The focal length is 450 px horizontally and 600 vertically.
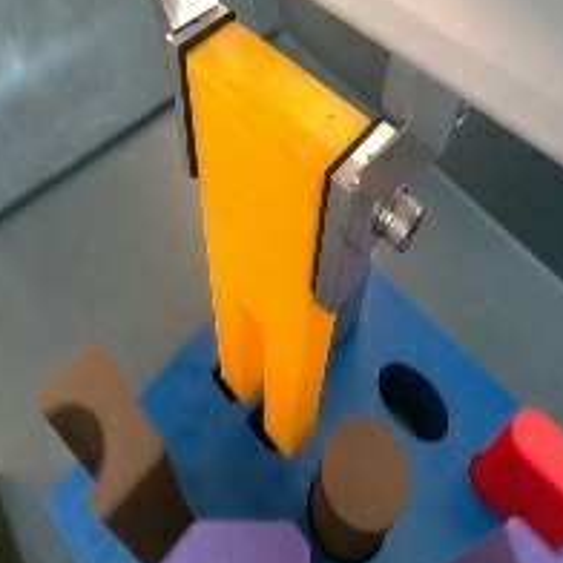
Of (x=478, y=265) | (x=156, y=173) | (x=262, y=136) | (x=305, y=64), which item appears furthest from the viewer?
(x=305, y=64)

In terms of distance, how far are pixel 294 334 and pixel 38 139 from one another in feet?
1.172

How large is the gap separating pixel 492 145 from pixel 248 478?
28.7 cm

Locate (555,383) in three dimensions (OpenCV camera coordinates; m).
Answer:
(0.201, 0.057, 0.342)

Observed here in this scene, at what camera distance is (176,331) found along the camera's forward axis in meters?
0.349

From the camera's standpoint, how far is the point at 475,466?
25.1 cm

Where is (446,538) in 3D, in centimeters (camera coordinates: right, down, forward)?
(8.8, 10.3, 24.3)

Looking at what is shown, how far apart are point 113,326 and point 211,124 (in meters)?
0.252

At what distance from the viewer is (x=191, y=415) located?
10.52 inches

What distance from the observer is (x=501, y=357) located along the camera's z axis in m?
0.349

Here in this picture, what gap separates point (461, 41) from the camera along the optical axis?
73 millimetres

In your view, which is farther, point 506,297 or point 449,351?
point 506,297

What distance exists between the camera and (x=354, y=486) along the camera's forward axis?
0.662 ft

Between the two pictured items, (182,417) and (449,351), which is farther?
(449,351)

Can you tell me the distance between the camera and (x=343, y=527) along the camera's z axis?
0.200m

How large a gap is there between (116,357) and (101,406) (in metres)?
0.187

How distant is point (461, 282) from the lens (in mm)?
378

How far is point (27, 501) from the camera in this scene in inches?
11.34

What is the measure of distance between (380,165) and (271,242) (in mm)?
44

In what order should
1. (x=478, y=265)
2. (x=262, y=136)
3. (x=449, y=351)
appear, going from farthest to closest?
(x=478, y=265) > (x=449, y=351) > (x=262, y=136)

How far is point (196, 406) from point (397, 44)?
22.1 centimetres

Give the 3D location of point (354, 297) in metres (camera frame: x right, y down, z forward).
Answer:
(0.043, 0.007, 0.268)

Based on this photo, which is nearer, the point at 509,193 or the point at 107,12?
the point at 509,193
